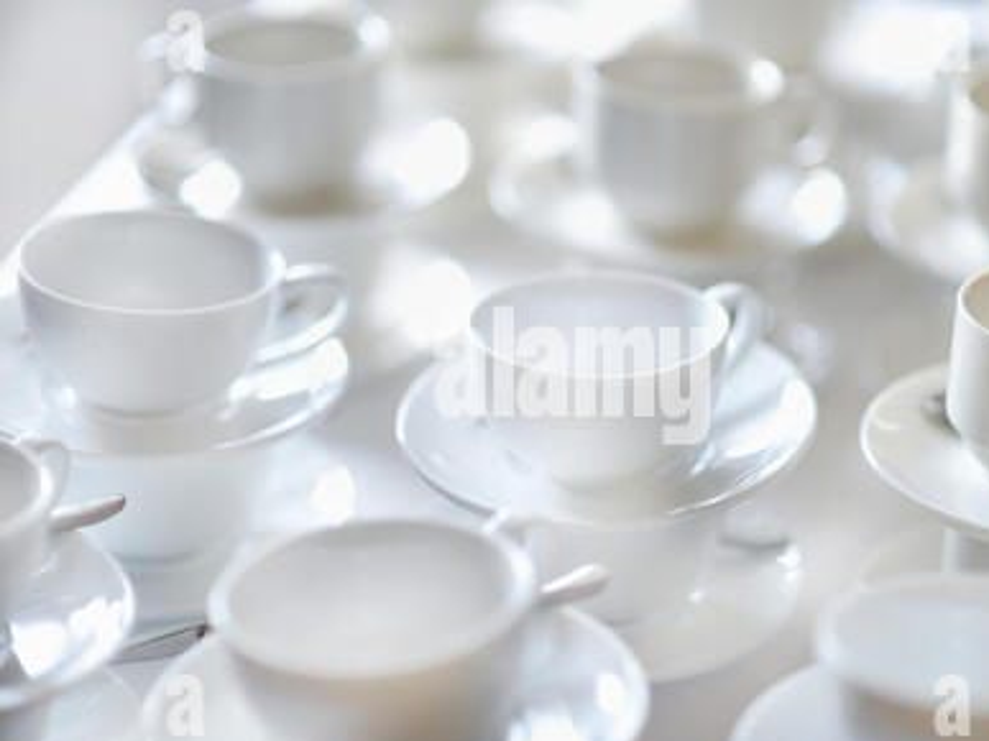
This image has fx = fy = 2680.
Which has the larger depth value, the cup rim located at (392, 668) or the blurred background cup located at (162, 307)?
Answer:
blurred background cup
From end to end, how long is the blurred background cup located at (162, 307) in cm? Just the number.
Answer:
11.4
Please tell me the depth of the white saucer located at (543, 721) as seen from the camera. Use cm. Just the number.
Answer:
80.5
